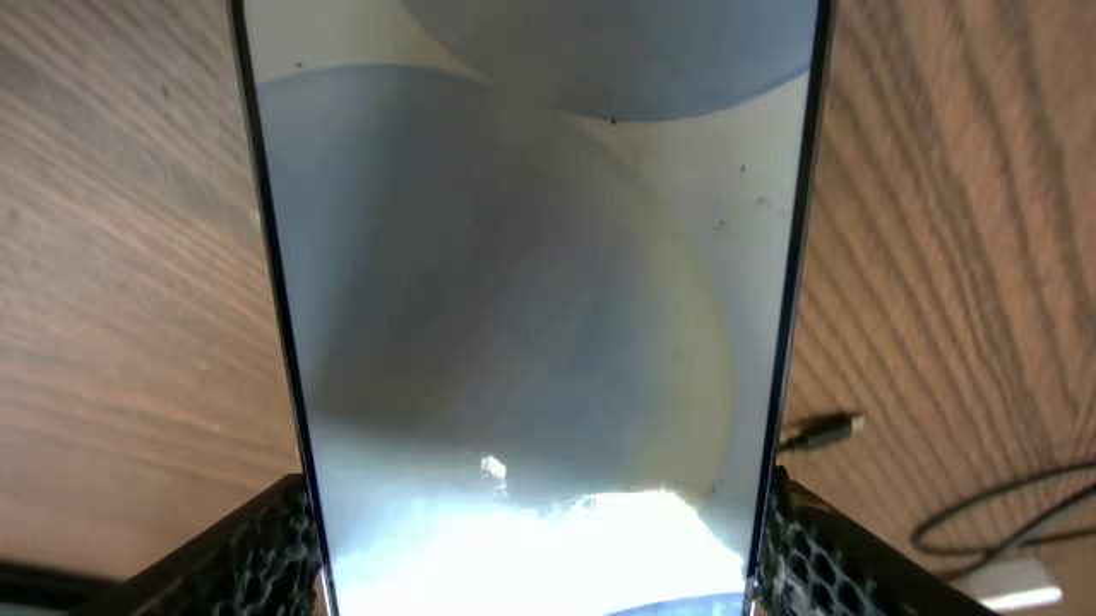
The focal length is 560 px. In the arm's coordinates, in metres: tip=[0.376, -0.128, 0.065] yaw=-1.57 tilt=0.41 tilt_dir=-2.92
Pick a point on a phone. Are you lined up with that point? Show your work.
Phone: pixel (533, 291)
Where the gripper would land: (544, 505)
Gap right in the picture ~ 0.000 m
Gap up in the picture ~ 0.037 m
Picture right, in the arm's axes = (cos(yaw), sin(yaw)) = (cos(-1.57), sin(-1.57)) = (0.001, -1.000)
Picture up, in the arm's axes = (-sin(yaw), cos(yaw)) = (1.000, 0.001)
Move = gap right * picture right + gap up * picture up = 0.000 * (0.001, -1.000) + 0.037 * (1.000, 0.001) = (0.037, 0.000) m
Goal = tip + move = (0.376, -0.128) + (0.037, 0.000) = (0.413, -0.128) m
Length of the move = sqrt(0.037**2 + 0.000**2) = 0.037 m
Lined up (within 0.02 m)? 0.037 >= 0.02, so no
